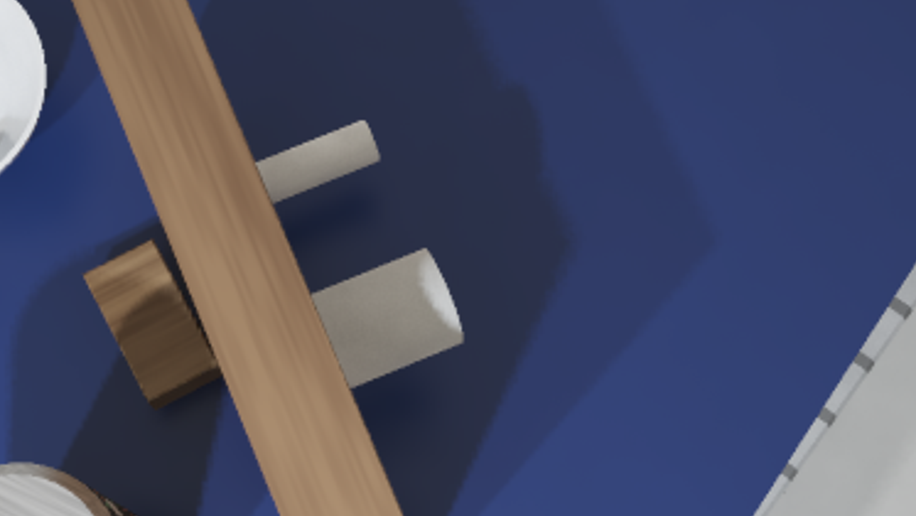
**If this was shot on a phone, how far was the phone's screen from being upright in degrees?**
75 degrees

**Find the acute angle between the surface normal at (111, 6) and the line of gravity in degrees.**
0 degrees

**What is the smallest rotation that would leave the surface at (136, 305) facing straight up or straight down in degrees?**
0 degrees

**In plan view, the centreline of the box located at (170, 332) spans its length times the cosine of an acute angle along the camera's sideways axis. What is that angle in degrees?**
61 degrees

